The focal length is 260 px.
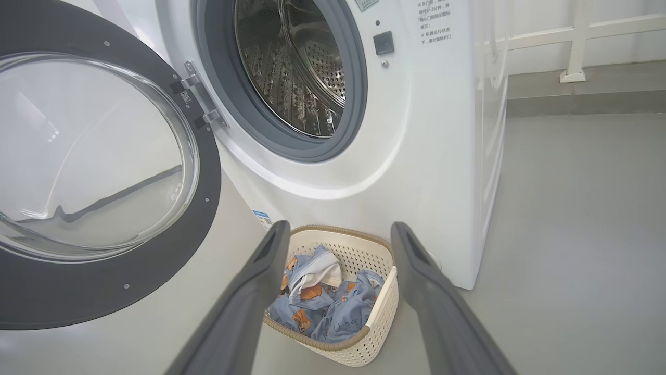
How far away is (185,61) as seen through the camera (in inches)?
19.63

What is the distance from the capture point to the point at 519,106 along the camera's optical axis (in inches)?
35.97

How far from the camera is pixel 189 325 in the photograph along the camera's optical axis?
67.8 cm

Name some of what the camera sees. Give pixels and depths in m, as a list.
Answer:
- basket [382,302]: 0.394 m
- white railing post [576,41]: 0.806 m

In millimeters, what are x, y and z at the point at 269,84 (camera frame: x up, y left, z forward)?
(334, 170, 688)

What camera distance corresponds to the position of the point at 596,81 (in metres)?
0.810

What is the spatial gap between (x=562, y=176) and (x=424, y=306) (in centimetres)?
83.5

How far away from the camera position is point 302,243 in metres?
0.632

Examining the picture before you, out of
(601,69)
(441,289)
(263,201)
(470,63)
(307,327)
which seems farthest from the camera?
(601,69)

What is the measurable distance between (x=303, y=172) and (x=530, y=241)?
0.524 metres

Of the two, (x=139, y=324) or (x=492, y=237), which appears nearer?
(x=492, y=237)

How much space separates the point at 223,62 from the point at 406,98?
376mm

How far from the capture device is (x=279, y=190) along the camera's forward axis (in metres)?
0.604

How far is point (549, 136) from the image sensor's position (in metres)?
0.801

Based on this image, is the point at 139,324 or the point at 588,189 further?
the point at 139,324

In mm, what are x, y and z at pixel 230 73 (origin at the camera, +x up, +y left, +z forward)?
(271, 203, 508)

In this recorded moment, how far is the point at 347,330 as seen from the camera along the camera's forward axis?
1.462 ft

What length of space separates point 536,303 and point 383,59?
49.8 cm
